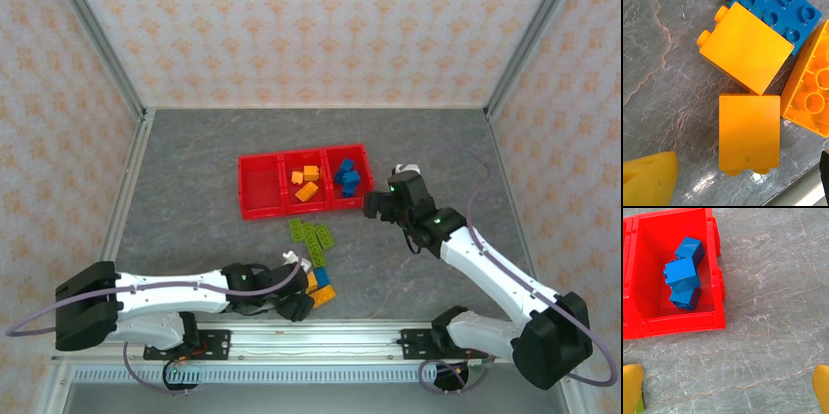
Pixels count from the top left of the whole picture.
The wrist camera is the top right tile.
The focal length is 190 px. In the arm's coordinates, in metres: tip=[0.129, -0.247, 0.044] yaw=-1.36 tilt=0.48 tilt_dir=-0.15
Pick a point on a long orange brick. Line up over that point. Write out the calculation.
Long orange brick: at (824, 82)
Going straight down, the gripper lands at: (745, 158)
Gap right in the image ~ 0.053 m
Gap up in the image ~ 0.039 m
Image right, in the arm's axes = (cos(yaw), sin(yaw)) = (cos(-1.36), sin(-1.36)) = (0.209, -0.978)
Image up, in the arm's axes = (-sin(yaw), cos(yaw)) = (0.978, 0.209)
Move = gap right * image right + gap up * image up = 0.053 * (0.209, -0.978) + 0.039 * (0.978, 0.209) = (0.049, -0.044) m
Target = tip + move = (0.129, -0.247) + (0.049, -0.044) = (0.178, -0.291) m
Length of the move = sqrt(0.049**2 + (-0.044)**2) = 0.066 m
Lined up to begin with (within 0.02 m)? 0.066 >= 0.02, so no
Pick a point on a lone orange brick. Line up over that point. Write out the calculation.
Lone orange brick: at (749, 131)
Going straight down, the gripper lands at: (745, 158)
Gap right in the image ~ 0.002 m
Gap up in the image ~ 0.014 m
Image right, in the arm's axes = (cos(yaw), sin(yaw)) = (cos(-1.36), sin(-1.36)) = (0.209, -0.978)
Image up, in the arm's axes = (-sin(yaw), cos(yaw)) = (0.978, 0.209)
Move = gap right * image right + gap up * image up = 0.002 * (0.209, -0.978) + 0.014 * (0.978, 0.209) = (0.014, 0.001) m
Target = tip + move = (0.129, -0.247) + (0.014, 0.001) = (0.143, -0.246) m
Length of the move = sqrt(0.014**2 + 0.001**2) = 0.014 m
Lined up to begin with (within 0.02 m)? 0.014 < 0.02, so yes
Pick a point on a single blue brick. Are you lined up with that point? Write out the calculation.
Single blue brick: at (778, 7)
Going straight down, the gripper lands at: (745, 158)
Gap right in the image ~ 0.023 m
Gap up in the image ~ 0.082 m
Image right, in the arm's axes = (cos(yaw), sin(yaw)) = (cos(-1.36), sin(-1.36)) = (0.209, -0.978)
Image up, in the arm's axes = (-sin(yaw), cos(yaw)) = (0.978, 0.209)
Move = gap right * image right + gap up * image up = 0.023 * (0.209, -0.978) + 0.082 * (0.978, 0.209) = (0.085, -0.005) m
Target = tip + move = (0.129, -0.247) + (0.085, -0.005) = (0.214, -0.252) m
Length of the move = sqrt(0.085**2 + (-0.005)**2) = 0.085 m
Lined up (within 0.02 m)? 0.085 >= 0.02, so no
